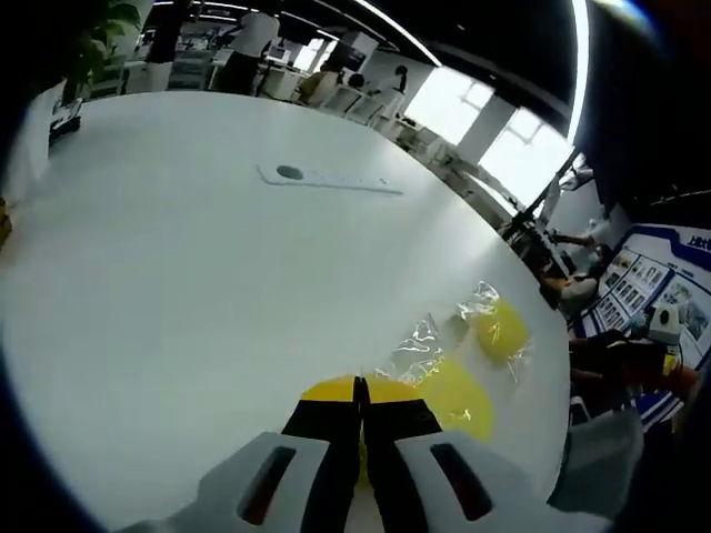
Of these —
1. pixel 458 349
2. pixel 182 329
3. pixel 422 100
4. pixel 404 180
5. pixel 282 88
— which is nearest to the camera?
pixel 182 329

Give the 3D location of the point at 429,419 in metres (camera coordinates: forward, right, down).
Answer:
(0.064, 0.023, 0.051)

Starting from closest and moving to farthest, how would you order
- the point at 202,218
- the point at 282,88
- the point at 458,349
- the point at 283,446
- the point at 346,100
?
the point at 283,446 → the point at 202,218 → the point at 458,349 → the point at 346,100 → the point at 282,88

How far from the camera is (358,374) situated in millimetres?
152

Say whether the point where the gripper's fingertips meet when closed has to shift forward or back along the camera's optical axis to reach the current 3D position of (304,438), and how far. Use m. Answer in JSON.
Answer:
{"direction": "back", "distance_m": 0.068}

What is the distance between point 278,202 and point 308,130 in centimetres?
37.5

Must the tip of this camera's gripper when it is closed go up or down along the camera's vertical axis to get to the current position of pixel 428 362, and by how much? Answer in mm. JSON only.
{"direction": "down", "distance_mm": 34}

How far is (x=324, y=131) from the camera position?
56.0cm

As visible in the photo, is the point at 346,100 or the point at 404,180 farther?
the point at 346,100

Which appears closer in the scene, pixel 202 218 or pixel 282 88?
pixel 202 218

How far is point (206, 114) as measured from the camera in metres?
0.339

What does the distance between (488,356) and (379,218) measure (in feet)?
0.777

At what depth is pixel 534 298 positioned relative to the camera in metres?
0.492

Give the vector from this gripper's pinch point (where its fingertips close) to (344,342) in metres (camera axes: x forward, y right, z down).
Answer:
(0.042, -0.009, 0.005)

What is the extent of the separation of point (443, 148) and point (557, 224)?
9.092 feet

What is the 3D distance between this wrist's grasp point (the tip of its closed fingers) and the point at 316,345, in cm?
4.0

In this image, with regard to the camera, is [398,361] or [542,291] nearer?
[398,361]

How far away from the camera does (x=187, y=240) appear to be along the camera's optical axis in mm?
153

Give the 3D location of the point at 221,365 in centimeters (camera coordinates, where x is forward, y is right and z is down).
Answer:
(11.1, -8.1, 5.8)

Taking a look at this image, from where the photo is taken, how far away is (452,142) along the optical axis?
4246 mm

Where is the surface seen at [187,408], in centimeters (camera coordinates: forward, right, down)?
(8.3, -9.3, 7.6)

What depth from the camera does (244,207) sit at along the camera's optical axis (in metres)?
0.213

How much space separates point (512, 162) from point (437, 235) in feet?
15.805

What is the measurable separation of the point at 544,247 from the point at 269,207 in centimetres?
88.6

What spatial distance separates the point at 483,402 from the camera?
0.427ft

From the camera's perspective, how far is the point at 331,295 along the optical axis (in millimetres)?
192

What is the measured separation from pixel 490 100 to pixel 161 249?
5.650 m
